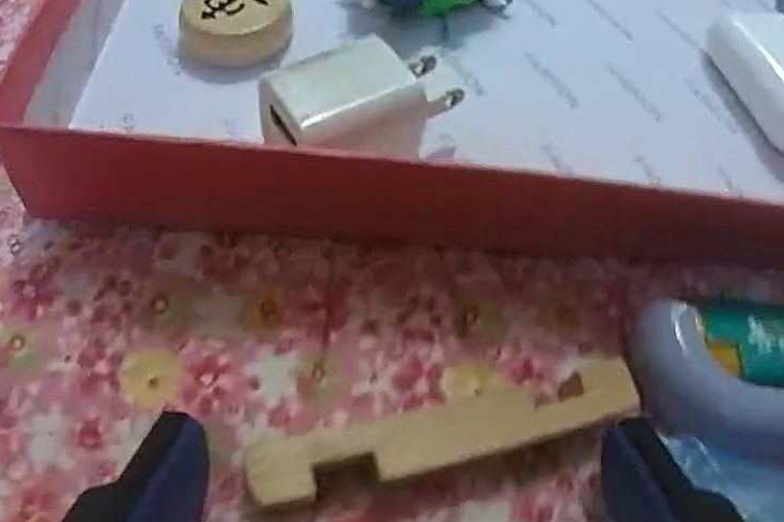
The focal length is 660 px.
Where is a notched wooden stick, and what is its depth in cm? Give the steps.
Location: (445, 448)
Edges: (433, 404), (449, 468)
Size in pixels = √((449 − 433)² + (468 − 404)²) = 66 px
True size ≈ 1.2 cm
Depth = focal length × true size ÷ size in pixels = 660 × 1.2 ÷ 66 = 12.0 cm
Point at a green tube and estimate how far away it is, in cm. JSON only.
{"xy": [773, 367], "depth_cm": 12.9}
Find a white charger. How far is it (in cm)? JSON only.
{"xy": [348, 106], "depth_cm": 12.9}
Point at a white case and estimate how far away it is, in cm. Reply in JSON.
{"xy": [779, 79], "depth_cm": 16.8}
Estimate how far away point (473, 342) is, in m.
0.135
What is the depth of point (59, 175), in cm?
12.0
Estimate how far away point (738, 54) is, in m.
0.178
